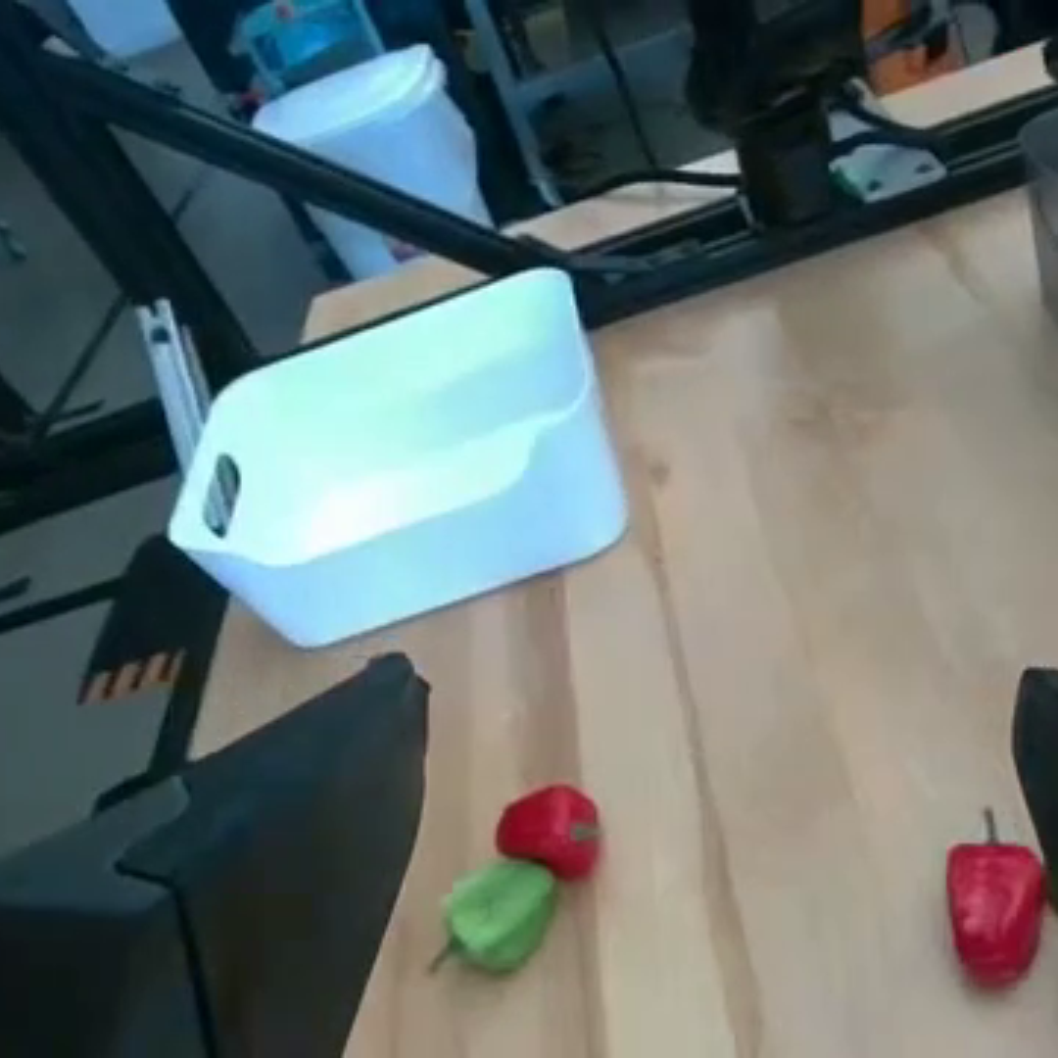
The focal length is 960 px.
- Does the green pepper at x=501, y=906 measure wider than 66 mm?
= nope
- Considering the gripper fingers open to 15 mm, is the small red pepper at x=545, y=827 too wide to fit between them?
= yep
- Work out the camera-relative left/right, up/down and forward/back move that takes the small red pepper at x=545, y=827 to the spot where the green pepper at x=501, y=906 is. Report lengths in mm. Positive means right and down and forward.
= -13, +22, -13
